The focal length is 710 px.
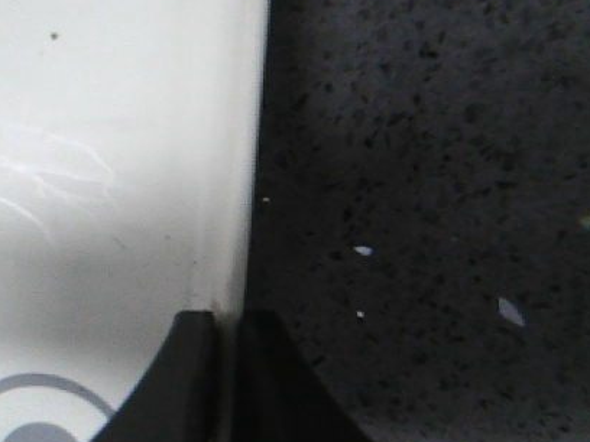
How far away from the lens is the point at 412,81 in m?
0.130

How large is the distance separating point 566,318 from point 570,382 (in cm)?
1.3

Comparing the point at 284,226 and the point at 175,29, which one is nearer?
the point at 175,29

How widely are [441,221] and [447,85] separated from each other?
0.025 meters

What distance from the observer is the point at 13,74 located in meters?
0.080

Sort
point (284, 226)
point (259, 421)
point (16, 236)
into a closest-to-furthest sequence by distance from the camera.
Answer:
point (259, 421)
point (16, 236)
point (284, 226)

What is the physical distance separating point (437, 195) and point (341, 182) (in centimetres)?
1.8

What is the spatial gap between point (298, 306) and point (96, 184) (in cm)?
4.8

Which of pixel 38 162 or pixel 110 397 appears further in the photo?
pixel 110 397

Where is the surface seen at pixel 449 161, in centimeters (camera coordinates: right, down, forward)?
(2.8, -1.1, 13.4)

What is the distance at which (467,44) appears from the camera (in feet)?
0.423

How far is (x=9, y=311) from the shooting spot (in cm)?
12.1

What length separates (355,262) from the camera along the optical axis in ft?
0.452

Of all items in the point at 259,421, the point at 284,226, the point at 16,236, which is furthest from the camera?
the point at 284,226

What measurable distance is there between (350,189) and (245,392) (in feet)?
0.160

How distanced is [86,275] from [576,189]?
0.092m

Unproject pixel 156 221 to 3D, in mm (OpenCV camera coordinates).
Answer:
(-25, 0, 131)

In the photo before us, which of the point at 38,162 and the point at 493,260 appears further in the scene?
the point at 493,260

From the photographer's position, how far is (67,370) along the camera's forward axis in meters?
0.138

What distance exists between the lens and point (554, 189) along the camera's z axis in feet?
0.447

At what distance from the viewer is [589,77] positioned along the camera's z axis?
0.132 metres

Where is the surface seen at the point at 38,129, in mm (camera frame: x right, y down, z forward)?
(-34, -12, 93)

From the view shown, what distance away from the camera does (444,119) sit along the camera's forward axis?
13.2 cm
